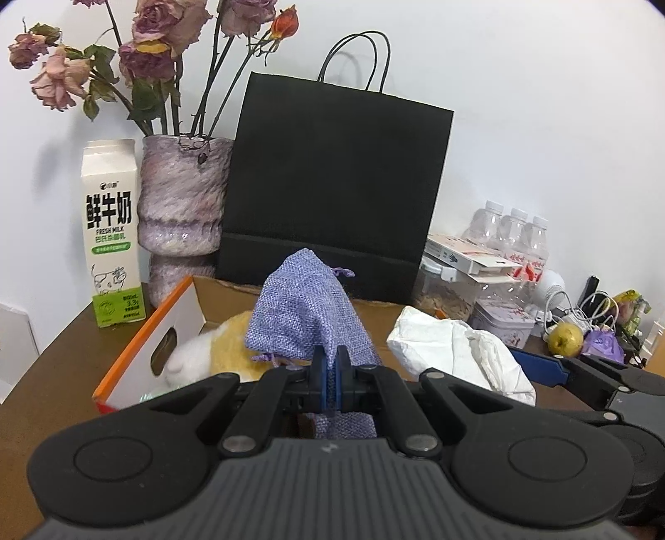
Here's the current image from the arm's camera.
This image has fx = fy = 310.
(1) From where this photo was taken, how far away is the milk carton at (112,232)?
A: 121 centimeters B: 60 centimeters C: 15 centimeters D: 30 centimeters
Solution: D
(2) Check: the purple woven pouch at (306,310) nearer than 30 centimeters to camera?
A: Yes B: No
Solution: A
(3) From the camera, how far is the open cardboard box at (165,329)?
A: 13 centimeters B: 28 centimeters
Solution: B
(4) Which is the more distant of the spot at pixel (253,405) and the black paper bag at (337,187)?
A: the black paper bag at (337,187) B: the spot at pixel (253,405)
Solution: A
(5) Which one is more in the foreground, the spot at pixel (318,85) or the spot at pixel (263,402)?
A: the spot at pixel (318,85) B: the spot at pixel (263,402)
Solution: B
